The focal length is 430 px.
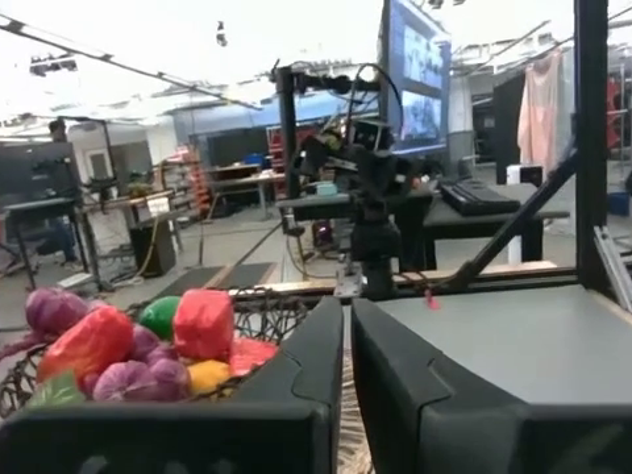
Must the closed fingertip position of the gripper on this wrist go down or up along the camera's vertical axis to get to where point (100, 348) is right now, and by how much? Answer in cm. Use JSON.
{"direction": "down", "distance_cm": 7.8}

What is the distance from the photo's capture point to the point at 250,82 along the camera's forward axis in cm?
439.6

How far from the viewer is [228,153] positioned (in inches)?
179.17

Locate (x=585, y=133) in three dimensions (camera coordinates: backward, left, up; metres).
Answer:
(-0.640, -0.401, 0.154)

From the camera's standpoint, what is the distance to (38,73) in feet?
13.30

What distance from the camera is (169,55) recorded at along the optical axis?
163.65 inches

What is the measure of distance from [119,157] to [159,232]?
1145mm

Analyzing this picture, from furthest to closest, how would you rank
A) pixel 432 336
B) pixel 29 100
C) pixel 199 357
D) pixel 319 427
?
pixel 29 100, pixel 432 336, pixel 199 357, pixel 319 427

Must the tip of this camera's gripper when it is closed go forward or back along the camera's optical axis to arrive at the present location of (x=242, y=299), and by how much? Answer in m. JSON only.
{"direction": "forward", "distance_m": 0.477}

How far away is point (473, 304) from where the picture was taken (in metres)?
0.57

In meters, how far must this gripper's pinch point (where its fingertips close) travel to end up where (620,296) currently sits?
0.55

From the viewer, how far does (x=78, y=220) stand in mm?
3643

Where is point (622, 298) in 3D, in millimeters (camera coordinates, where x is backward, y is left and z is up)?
(-519, -371, -74)

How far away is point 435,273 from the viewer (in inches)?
26.73

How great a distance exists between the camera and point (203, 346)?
15.72 inches

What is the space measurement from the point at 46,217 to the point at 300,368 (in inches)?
163.38

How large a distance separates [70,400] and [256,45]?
4.38 meters

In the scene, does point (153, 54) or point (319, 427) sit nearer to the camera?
point (319, 427)

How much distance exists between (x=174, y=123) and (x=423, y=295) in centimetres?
429.3

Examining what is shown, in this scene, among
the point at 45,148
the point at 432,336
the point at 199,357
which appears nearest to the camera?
the point at 199,357

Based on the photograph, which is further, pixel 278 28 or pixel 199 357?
pixel 278 28

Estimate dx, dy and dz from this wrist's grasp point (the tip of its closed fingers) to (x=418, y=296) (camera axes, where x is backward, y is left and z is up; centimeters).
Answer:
(-51.9, -14.1, -6.8)

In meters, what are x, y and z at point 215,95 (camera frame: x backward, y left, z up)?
(-4.407, 1.049, 1.467)

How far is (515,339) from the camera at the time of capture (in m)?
0.48

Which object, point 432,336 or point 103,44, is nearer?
point 432,336

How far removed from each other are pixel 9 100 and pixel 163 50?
157.2 cm

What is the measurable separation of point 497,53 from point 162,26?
3128 mm
